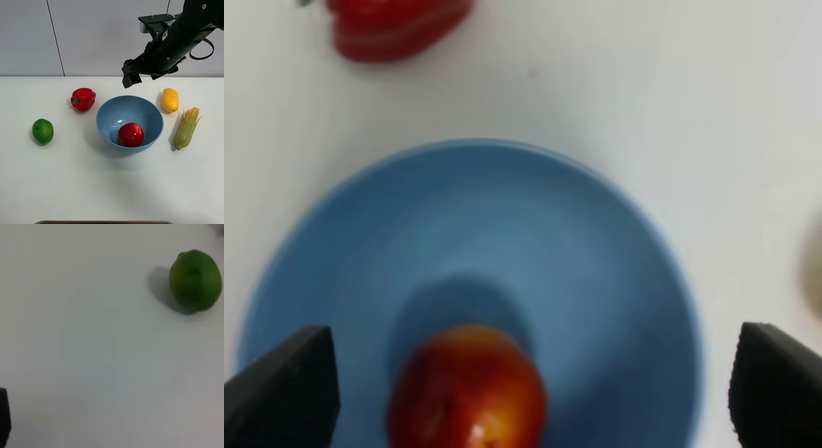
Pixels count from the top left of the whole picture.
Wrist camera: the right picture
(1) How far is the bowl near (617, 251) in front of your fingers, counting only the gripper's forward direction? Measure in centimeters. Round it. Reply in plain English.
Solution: The fingertips would come level with the bowl near (617, 251) after a forward move of 15 centimeters.
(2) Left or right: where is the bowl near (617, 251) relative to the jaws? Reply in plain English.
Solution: Horizontally, the bowl near (617, 251) is offset from the gripper to the right.
